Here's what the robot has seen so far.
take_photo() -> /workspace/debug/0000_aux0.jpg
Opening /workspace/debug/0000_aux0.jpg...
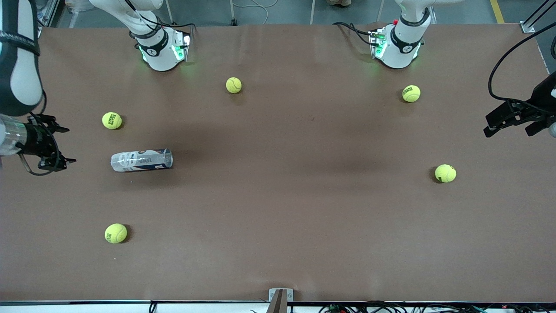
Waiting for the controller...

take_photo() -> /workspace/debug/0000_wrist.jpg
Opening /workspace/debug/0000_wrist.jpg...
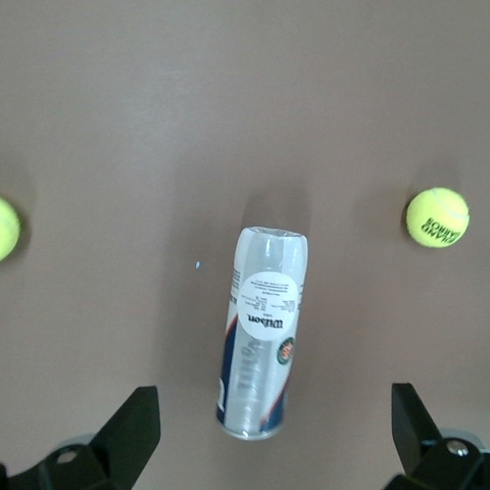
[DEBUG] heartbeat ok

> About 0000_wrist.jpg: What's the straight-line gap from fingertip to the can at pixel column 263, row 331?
~8.9 in
